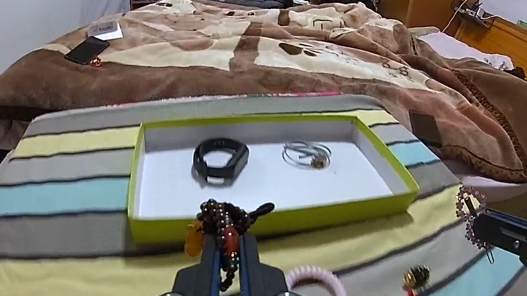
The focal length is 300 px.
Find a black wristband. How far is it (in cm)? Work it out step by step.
Position in the image: (238, 151)
Edge pixels: (193, 160), (247, 160)
Apparent size = 247 - 193 = 54 px
Actual size ≈ 5.7 cm
Distance = focal length * actual size / apparent size = 300 * 5.7 / 54 = 31.7 cm
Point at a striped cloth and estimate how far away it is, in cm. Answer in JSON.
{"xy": [53, 253], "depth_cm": 21.7}
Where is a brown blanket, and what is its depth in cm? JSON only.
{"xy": [179, 47], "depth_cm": 83.8}
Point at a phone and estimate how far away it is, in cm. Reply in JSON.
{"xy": [83, 53], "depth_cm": 75.0}
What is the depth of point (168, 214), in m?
0.263
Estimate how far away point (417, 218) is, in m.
0.267
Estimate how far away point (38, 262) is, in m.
0.207
